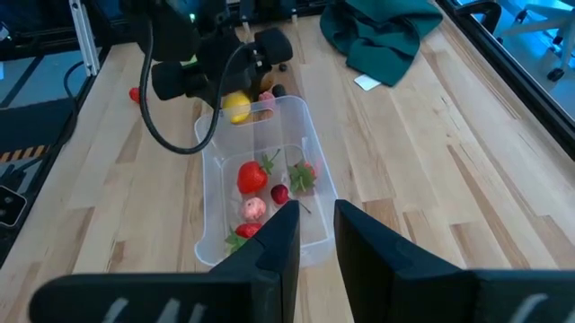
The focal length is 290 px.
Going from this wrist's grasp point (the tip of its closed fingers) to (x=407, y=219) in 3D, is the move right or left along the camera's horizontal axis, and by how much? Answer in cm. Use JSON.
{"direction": "right", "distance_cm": 12.7}

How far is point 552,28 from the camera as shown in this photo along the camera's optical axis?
6.494 feet

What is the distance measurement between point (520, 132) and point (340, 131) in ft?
0.825

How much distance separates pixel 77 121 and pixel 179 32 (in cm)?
37.3

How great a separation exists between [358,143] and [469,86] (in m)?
0.219

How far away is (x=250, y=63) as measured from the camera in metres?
0.329

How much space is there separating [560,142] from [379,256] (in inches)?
18.54

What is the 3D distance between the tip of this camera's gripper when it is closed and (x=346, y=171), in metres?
0.293

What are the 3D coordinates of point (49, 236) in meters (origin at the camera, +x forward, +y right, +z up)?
(0.377, -0.317, -0.096)

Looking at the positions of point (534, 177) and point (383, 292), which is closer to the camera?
point (383, 292)

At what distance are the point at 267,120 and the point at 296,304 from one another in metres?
0.239

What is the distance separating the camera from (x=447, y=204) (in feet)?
1.163

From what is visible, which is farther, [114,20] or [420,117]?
[114,20]

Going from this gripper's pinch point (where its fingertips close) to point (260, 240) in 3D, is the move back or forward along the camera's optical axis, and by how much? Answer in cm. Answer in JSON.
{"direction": "back", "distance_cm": 3.8}

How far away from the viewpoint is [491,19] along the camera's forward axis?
56.9 centimetres

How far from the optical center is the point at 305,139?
1.336 ft

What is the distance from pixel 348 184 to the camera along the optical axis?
384 millimetres

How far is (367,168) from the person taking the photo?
1.300ft

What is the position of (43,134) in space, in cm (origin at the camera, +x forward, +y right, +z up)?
(48.3, -41.6, 4.8)

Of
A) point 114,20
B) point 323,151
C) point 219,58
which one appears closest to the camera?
point 219,58

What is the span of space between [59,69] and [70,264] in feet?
1.555

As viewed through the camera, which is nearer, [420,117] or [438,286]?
[438,286]

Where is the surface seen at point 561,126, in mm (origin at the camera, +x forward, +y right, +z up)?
(389, 362, 49)

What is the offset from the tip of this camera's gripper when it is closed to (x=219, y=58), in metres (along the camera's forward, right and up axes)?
(0.196, -0.087, 0.128)

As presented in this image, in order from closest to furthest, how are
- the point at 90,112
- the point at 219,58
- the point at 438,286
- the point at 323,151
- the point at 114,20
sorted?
the point at 438,286 → the point at 219,58 → the point at 323,151 → the point at 90,112 → the point at 114,20

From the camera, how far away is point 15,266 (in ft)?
1.170

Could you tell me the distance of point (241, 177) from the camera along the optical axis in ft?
1.256
